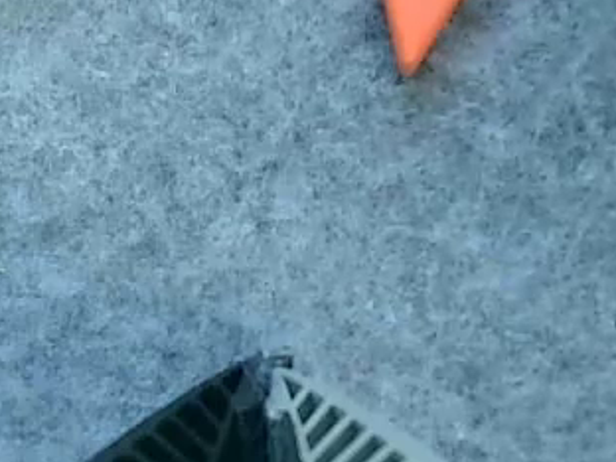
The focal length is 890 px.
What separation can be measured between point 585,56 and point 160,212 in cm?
6.8

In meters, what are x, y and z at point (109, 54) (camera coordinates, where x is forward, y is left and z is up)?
(0.141, 0.031, 0.028)

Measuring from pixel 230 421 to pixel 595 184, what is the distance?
6.3 cm

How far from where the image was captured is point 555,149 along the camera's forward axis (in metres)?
0.131

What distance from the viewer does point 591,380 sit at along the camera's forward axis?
0.127 meters

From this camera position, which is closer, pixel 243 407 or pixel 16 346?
pixel 243 407

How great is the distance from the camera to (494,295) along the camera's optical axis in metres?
0.130

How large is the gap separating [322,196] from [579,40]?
4.4 centimetres

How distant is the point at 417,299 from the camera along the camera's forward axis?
0.131 metres

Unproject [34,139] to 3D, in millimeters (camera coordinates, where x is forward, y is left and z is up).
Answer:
(141, 43, 14)

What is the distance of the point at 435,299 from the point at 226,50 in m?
0.050

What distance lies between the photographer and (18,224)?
14.0 cm

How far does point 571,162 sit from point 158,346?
0.067 meters

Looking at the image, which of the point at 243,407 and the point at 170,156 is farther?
the point at 170,156

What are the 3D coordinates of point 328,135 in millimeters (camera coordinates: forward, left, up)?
(135, -3, 15)

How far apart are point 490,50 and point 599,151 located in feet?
0.072

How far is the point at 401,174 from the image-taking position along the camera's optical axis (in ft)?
0.438

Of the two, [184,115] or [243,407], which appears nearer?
[243,407]

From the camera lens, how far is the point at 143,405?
0.135m

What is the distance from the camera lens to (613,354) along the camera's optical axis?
12.7 centimetres

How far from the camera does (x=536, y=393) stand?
0.418ft
